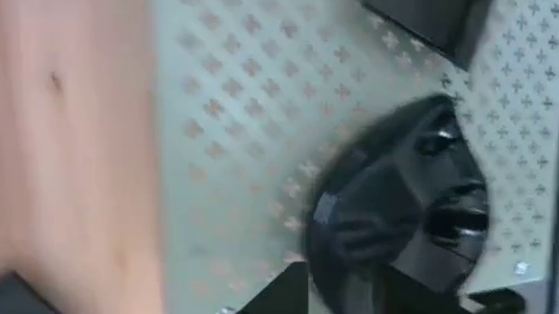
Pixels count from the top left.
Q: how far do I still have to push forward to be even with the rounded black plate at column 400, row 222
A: 0.054 m
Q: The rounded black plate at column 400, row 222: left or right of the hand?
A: right
